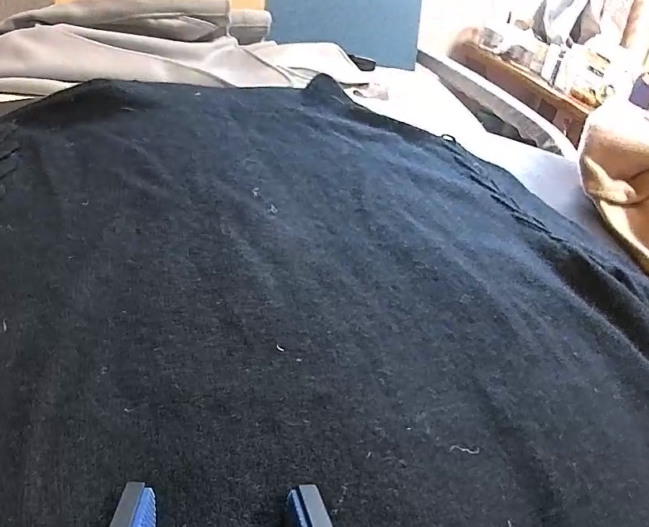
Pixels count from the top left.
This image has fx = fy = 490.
measured depth of the black knit sweater located at (231, 290) - 170 mm
measured depth of point (216, 36) - 774 mm
measured depth of point (514, 44) - 1282 mm
measured depth of point (324, 223) - 224 mm
measured depth of point (187, 6) - 685 mm
measured depth of point (598, 207) - 448 mm
